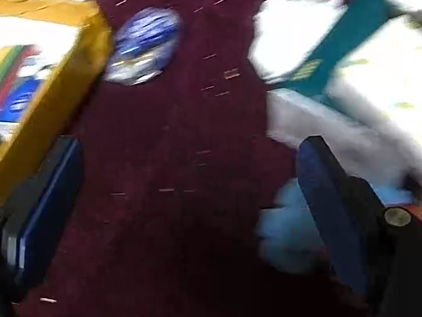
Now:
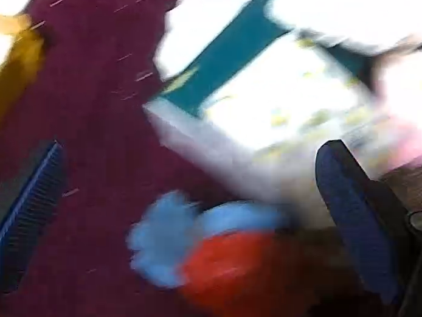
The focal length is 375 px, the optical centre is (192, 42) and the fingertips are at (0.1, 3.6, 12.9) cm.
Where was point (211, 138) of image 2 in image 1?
[347, 108]
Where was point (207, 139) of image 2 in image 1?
[342, 112]
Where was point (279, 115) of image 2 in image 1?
[405, 80]
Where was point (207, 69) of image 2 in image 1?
[327, 58]
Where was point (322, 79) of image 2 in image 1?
out of view
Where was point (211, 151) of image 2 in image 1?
[346, 124]
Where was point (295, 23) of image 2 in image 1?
[413, 6]
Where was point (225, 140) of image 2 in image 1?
[362, 105]
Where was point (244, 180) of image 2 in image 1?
[376, 145]
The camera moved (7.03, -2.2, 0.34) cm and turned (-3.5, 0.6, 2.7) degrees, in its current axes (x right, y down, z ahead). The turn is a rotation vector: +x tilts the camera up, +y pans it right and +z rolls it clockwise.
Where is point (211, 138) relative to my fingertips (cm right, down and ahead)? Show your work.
Match in image 1: (347, 108)
Lens distortion: too large to triangulate
Estimated depth: about 17.6 cm
Right of the camera = (x - centre x) * depth / focal length = (211 - 192) * 17.6 / 375 = 0.9 cm
Down from the camera = (y - centre y) * depth / focal length = (138 - 42) * 17.6 / 375 = 4.5 cm
From the fingertips = (right, down, depth) - fingertips = (0.9, 4.5, 17.6) - (0.1, 3.6, 12.9) = (0.8, 0.9, 4.7) cm
Is that point where the fingertips would close? no
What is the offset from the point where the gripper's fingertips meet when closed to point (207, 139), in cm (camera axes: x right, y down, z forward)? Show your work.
Match in image 1: (342, 112)
Lens distortion: too large to triangulate
Estimated depth: about 17.7 cm
Right of the camera = (x - centre x) * depth / focal length = (207 - 192) * 17.7 / 375 = 0.7 cm
Down from the camera = (y - centre y) * depth / focal length = (139 - 42) * 17.7 / 375 = 4.6 cm
From the fingertips = (right, down, depth) - fingertips = (0.7, 4.6, 17.7) - (0.1, 3.6, 12.9) = (0.6, 1.0, 4.8) cm
Is that point where the fingertips would close? no
